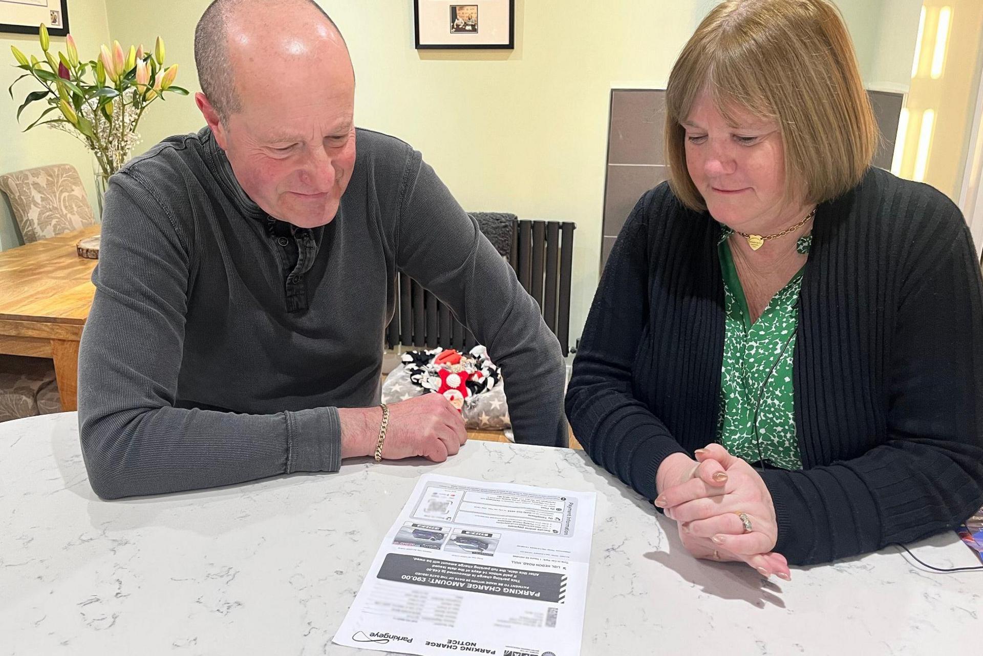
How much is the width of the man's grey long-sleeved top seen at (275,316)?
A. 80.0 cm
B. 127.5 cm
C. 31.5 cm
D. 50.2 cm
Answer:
D
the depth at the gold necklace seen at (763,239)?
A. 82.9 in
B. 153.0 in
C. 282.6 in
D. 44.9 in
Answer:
D
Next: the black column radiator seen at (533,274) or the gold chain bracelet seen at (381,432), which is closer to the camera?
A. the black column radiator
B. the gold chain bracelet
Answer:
B
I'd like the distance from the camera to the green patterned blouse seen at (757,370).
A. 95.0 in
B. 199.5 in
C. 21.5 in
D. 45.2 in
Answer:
D
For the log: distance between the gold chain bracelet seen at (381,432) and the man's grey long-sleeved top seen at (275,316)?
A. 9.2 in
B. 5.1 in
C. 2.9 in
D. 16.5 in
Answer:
A
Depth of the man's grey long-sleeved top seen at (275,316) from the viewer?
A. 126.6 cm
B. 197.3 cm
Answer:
A
